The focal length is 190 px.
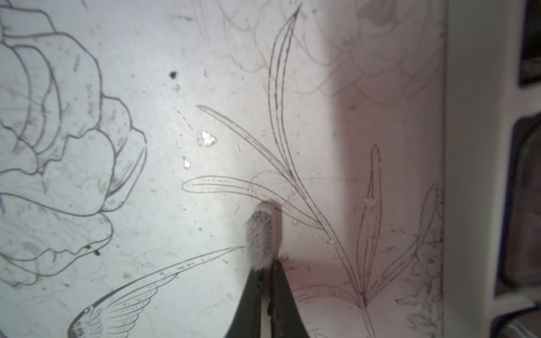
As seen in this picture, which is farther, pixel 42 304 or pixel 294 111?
pixel 42 304

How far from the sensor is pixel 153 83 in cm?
7.2

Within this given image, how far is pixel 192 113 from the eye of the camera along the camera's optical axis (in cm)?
7.5

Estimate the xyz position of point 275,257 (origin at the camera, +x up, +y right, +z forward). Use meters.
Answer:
(-0.042, 0.005, 0.094)

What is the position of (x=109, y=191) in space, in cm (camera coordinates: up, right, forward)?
(-1.1, -7.0, 8.6)

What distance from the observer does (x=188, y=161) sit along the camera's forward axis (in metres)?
0.081

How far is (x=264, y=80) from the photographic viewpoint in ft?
0.236

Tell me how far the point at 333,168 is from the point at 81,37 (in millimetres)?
106

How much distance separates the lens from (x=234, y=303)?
104 millimetres

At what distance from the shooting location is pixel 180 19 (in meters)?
0.066

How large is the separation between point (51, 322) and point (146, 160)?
117 mm

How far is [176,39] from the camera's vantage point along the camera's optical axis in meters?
0.068

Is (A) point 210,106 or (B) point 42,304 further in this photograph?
(B) point 42,304

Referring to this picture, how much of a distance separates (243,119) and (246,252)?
6.0cm

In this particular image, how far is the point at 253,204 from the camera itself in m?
0.087

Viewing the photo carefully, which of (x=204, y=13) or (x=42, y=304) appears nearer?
(x=204, y=13)

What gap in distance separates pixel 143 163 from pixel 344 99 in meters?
0.086

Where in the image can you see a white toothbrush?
[263,233]
